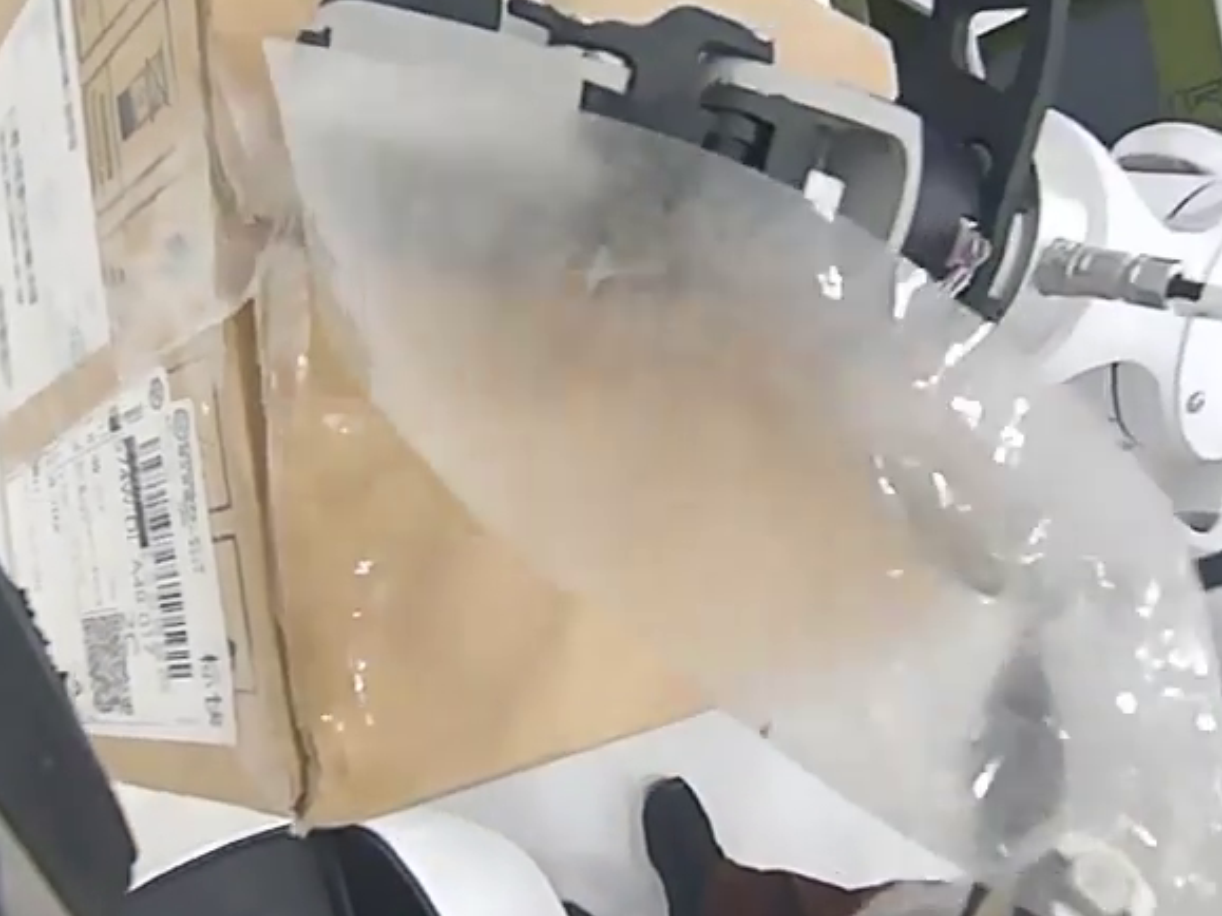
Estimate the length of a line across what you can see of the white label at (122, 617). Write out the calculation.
Actual size: about 8.2 cm
Edges: (92, 416), (141, 737)
Size in pixels = sqrt((141 - 92)^2 + (737 - 416)^2) = 325 px
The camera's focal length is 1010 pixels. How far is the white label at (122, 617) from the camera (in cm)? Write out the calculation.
Depth = focal length * actual size / size in pixels = 1010 * 8.2 / 325 = 25.5 cm
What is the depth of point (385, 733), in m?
0.21
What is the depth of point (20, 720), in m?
0.10
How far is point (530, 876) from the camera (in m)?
0.87
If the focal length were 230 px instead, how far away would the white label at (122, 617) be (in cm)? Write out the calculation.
Depth = focal length * actual size / size in pixels = 230 * 8.2 / 325 = 5.8 cm
